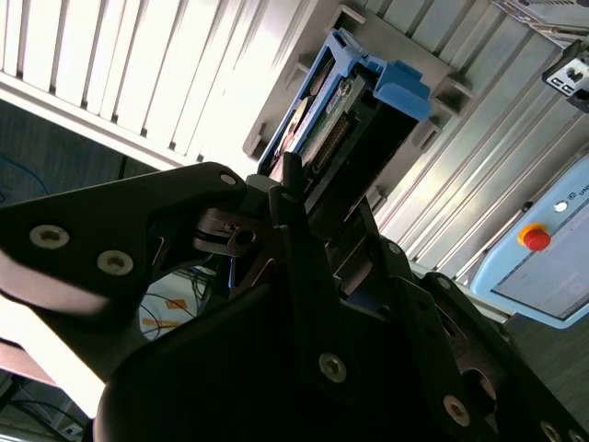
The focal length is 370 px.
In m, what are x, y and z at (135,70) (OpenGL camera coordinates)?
(-0.192, 0.180, -0.439)

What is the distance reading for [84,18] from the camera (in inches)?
16.19

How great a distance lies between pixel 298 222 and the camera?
108mm

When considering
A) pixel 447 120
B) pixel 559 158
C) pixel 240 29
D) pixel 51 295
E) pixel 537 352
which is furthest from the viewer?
pixel 537 352

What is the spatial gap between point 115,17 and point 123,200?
42.3 cm

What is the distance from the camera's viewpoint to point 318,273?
9.1 cm

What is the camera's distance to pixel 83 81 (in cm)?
44.7

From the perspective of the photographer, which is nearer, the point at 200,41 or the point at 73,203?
the point at 73,203

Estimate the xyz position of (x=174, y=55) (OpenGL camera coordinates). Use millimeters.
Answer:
(-141, 193, -428)

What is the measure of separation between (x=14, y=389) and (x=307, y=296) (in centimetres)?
111.6

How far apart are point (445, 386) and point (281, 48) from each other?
41.8 cm

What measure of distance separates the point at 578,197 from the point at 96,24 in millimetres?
621

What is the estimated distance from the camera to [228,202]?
11.1cm

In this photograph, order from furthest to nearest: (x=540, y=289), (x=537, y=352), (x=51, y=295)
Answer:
(x=537, y=352) → (x=540, y=289) → (x=51, y=295)

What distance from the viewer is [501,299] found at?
21.92 inches

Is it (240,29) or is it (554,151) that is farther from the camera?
(554,151)

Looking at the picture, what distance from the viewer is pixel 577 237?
19.52 inches

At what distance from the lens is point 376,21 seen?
39.4 cm

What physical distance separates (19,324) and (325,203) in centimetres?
9.9

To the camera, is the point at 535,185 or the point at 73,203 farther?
the point at 535,185

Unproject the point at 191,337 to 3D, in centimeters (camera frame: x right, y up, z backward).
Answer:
(-1.9, -2.2, -6.9)

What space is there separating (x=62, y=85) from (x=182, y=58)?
0.161 m

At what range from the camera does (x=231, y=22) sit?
1.338 ft
